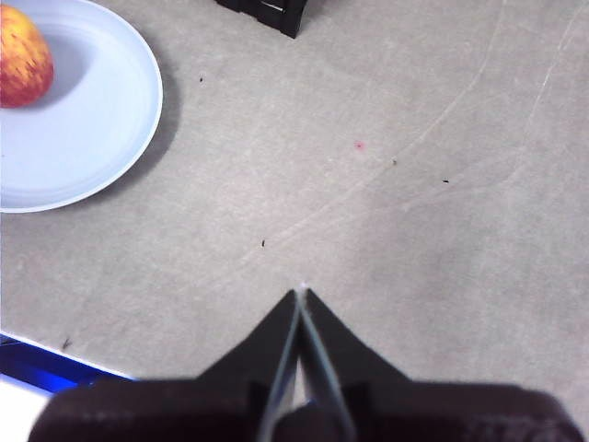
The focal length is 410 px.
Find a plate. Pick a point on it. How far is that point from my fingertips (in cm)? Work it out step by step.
Where the fingertips would meet: at (301, 299), depth: about 13.4 cm
Plate: at (82, 138), depth: about 35.1 cm
Forward = object depth - fingertip depth = 35.1 - 13.4 = 21.7 cm
Right of the fingertips: about -18.5 cm
Down from the fingertips: about -9.4 cm
Total distance = sqrt(forward^2 + right^2 + down^2) = sqrt(21.7^2 + (-18.5)^2 + (-9.4)^2) = 30.0 cm
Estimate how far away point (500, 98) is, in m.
0.44
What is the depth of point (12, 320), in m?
0.30
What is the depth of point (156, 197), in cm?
35.0
